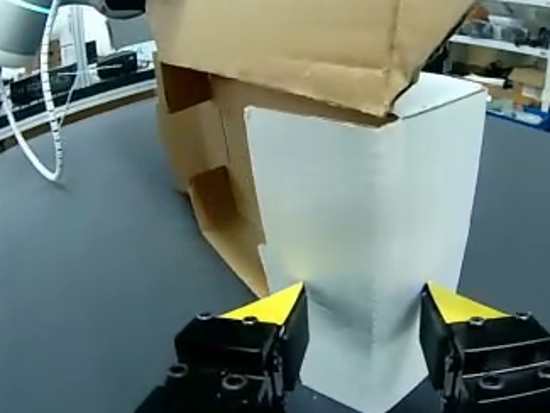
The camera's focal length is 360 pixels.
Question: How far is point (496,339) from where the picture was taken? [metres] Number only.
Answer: 0.068

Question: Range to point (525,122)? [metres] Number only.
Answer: 1.701

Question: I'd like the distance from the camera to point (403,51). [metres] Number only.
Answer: 0.062

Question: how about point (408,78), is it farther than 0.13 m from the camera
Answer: no

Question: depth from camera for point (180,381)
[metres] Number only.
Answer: 0.075

